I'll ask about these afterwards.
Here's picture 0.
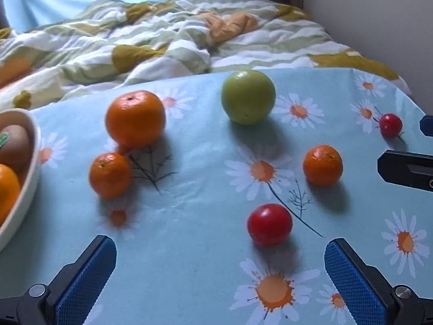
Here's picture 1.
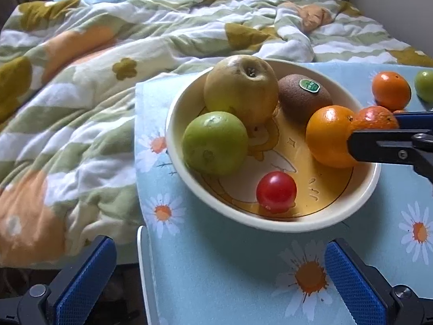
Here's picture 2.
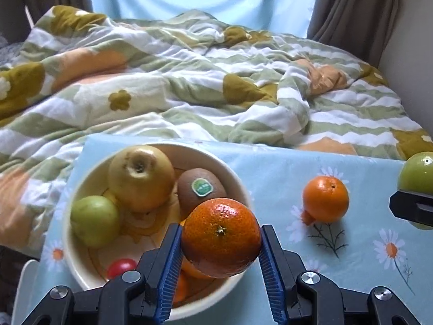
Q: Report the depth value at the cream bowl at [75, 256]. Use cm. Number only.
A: 20
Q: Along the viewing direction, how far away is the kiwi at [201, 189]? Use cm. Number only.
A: 25
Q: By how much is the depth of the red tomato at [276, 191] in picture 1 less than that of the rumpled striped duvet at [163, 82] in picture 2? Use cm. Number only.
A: 49
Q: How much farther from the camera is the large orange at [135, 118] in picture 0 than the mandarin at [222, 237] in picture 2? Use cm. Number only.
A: 10
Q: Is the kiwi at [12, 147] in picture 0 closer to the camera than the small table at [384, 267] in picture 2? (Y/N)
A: Y
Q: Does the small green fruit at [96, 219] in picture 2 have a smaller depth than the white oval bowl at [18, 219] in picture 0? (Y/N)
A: N
